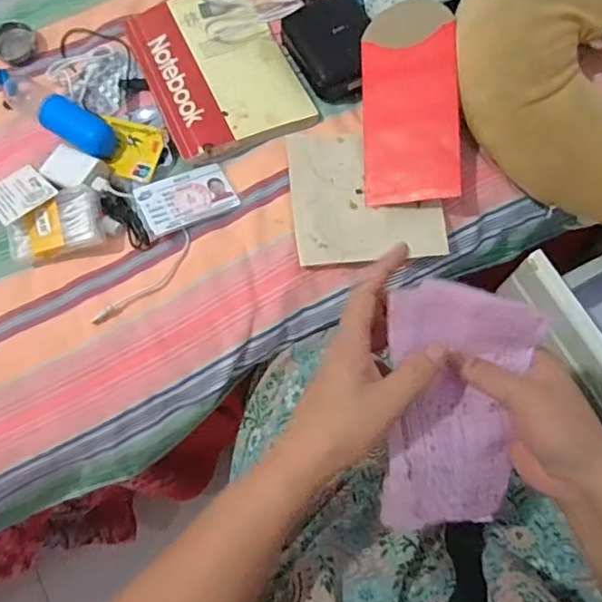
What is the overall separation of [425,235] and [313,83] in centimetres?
18.9

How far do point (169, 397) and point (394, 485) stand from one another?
9.03 inches

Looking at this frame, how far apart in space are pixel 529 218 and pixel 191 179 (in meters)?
0.329

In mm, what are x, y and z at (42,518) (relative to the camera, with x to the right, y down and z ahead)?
(-286, 240, 587)

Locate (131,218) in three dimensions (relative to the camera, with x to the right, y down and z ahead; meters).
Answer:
(-0.159, -0.077, 0.504)

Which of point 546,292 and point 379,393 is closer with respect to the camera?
point 379,393

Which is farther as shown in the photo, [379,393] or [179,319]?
[179,319]

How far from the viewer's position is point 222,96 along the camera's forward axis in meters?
0.533

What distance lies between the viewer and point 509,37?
0.488m

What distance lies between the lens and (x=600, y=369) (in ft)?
1.670

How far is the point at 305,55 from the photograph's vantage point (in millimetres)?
544

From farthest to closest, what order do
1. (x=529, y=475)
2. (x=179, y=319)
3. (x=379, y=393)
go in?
1. (x=179, y=319)
2. (x=529, y=475)
3. (x=379, y=393)

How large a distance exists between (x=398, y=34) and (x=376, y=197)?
6.06 inches

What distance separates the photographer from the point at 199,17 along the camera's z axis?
1.870ft

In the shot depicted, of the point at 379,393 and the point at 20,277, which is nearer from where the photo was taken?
the point at 379,393

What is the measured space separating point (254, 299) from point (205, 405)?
11.3 cm

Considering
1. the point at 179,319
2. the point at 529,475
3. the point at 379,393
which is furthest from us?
the point at 179,319

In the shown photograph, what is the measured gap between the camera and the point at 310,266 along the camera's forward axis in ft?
1.628

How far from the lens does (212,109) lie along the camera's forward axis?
526mm

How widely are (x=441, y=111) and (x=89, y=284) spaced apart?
1.173ft

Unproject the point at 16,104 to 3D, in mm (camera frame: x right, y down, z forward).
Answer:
(-286, -197, 542)

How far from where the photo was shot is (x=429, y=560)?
408 millimetres

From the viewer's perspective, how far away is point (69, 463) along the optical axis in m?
0.483
